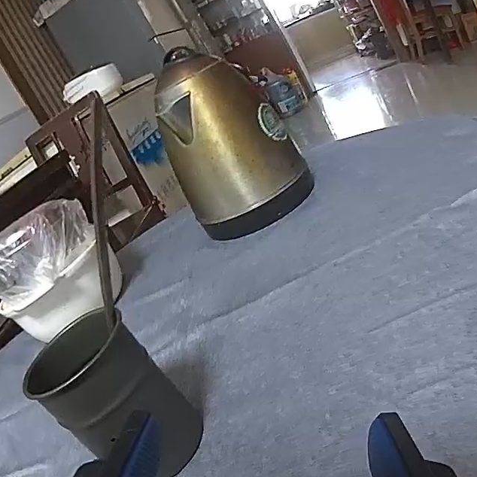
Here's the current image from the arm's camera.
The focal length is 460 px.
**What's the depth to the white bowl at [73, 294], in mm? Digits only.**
524

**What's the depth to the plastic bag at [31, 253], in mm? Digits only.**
497

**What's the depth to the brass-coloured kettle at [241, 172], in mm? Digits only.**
509

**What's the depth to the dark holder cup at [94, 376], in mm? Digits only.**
243

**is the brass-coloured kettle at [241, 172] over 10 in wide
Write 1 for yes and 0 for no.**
0

